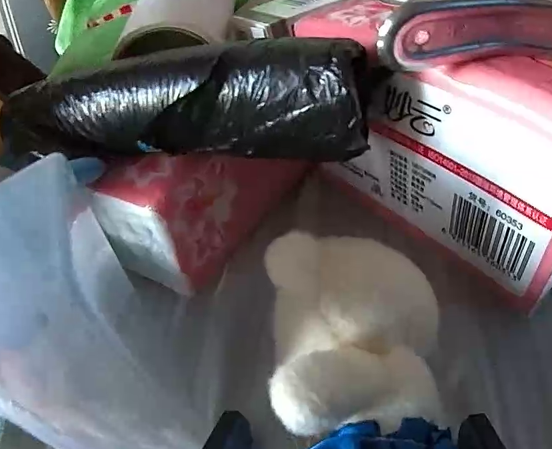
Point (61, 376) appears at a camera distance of 7.1 centimetres.
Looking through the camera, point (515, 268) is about 11.3 centimetres away.
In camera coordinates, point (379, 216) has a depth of 16.6 centimetres.
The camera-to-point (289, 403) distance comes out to 6.5 centimetres.
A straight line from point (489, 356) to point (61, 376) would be 12.6 centimetres long.
